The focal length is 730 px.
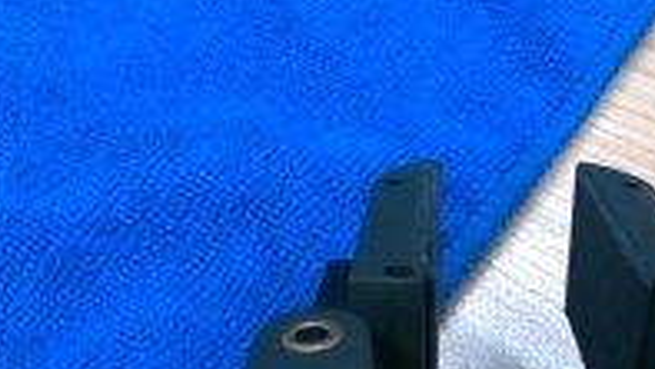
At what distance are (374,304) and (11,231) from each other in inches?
3.65

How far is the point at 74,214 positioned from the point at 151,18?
5.7 centimetres

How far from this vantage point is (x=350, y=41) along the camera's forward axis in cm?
16.7

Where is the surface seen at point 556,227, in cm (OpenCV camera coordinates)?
(4.4, 0.8, 13.4)

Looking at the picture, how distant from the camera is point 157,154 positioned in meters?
0.152

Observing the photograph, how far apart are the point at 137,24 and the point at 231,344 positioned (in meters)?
0.097

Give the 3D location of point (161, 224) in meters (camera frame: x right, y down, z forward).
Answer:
(-0.030, 0.007, 0.140)

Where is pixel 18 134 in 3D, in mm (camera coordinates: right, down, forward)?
(-62, -10, 160)

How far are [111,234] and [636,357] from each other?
10.0cm

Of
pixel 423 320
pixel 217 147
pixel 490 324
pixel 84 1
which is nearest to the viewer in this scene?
pixel 423 320

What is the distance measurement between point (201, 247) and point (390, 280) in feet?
0.225

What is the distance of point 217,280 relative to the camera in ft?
0.412

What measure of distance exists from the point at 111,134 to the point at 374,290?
3.87 inches

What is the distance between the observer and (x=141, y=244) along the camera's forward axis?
0.453 ft

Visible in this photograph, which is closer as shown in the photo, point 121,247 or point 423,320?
point 423,320

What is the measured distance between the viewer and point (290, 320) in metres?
0.073

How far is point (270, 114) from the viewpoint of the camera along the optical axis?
0.155 meters

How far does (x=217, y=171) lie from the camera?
14.6 cm

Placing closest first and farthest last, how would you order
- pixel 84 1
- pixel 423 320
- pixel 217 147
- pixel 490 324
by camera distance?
pixel 423 320 < pixel 490 324 < pixel 217 147 < pixel 84 1

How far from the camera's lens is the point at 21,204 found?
0.484 feet

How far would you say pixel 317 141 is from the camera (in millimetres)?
149

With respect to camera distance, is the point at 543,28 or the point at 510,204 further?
the point at 543,28

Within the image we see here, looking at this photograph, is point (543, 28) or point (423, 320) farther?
point (543, 28)
